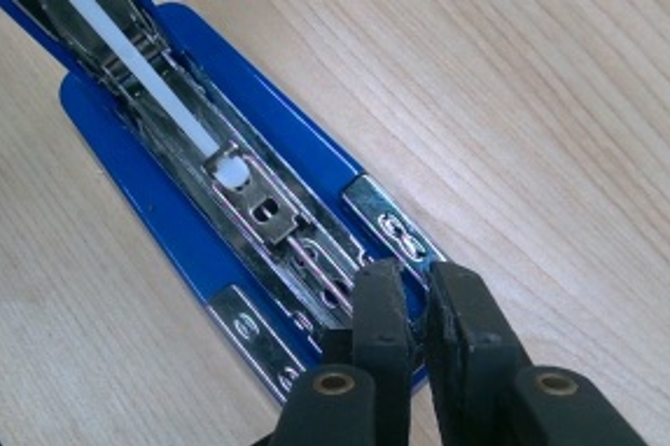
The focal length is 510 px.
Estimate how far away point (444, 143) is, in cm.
14.9
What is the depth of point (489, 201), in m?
0.145
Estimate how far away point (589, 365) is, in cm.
13.4
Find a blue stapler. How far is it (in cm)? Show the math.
Location: (269, 215)
Opposite edges: (143, 217), (289, 100)
Apparent size = sqrt((289 - 143)^2 + (217 - 100)^2) = 187 px
Real size ≈ 5.1 cm
Depth = focal length * real size / apparent size = 510 * 5.1 / 187 = 13.9 cm
